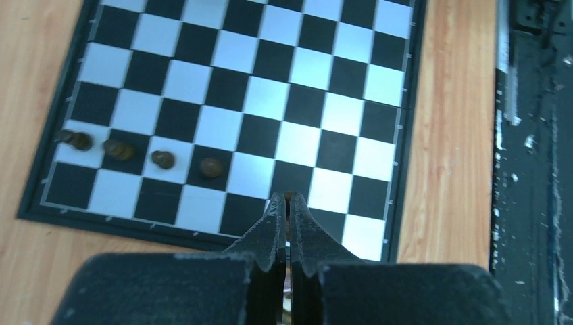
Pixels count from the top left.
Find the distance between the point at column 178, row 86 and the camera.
25.6 centimeters
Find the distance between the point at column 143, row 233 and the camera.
23.8 centimeters
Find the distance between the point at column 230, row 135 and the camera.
25.5 centimeters
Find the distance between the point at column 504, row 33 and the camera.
32.5 centimeters
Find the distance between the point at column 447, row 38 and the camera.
31.6 centimeters
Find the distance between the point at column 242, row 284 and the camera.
3.3 centimeters
